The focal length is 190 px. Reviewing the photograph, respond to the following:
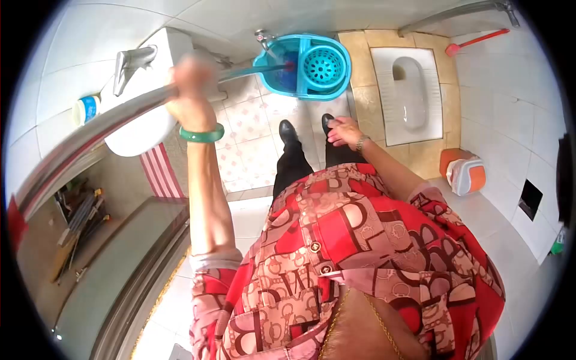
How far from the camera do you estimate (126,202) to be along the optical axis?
1.276 meters

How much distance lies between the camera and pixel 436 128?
0.812 metres

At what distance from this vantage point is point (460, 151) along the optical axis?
84.0 cm

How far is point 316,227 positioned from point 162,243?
937 mm

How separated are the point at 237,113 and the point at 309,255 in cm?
109.1

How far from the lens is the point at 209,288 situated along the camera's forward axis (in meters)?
0.192

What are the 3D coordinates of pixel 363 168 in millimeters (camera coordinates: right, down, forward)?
(165, -25, 387)

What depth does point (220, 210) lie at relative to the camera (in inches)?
10.50

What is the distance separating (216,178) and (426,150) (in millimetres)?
1138

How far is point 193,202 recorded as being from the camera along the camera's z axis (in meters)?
0.243

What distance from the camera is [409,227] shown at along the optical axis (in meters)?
0.157

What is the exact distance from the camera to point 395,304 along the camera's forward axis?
0.314ft

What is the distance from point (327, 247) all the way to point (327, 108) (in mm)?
980

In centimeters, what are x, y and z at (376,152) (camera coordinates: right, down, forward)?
(18.7, -5.9, 36.2)

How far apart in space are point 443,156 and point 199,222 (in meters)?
1.270

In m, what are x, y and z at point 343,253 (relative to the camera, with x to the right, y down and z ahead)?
(0.056, 0.076, 0.174)

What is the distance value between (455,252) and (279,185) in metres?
0.538

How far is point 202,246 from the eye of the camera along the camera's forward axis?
0.805ft
